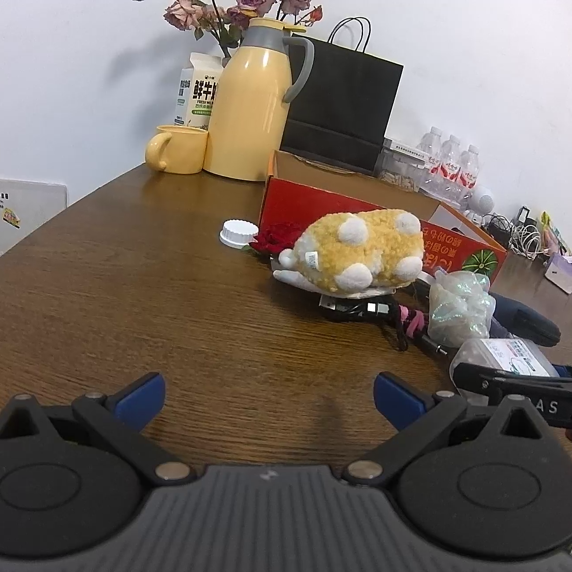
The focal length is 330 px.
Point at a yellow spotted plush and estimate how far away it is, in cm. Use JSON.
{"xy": [346, 253], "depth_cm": 20.1}
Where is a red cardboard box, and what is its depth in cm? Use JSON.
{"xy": [302, 191], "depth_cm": 32.5}
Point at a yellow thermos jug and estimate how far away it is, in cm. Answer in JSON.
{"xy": [255, 92], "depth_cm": 47.8}
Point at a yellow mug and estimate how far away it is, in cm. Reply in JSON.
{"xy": [177, 149], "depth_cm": 50.5}
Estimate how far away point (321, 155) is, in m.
0.669
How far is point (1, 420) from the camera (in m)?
0.064
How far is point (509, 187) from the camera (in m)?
0.768
